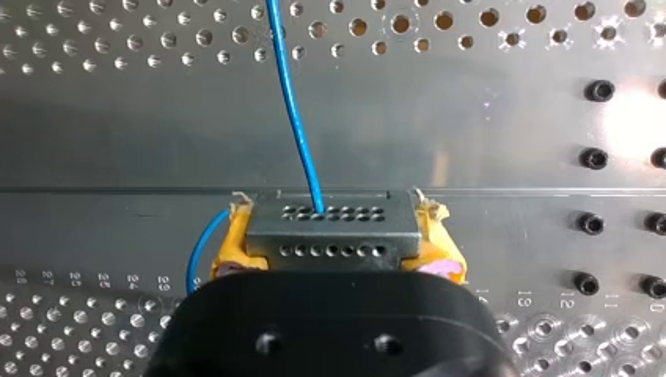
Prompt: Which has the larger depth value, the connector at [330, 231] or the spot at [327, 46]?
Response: The spot at [327, 46].

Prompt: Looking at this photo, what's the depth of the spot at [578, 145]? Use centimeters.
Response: 21.8 cm.

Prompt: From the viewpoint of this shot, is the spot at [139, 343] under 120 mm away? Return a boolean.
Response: False

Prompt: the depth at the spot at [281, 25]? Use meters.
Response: 0.234 m.

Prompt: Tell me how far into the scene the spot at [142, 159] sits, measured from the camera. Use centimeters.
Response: 26.5 cm.

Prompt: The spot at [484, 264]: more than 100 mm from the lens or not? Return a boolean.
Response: True

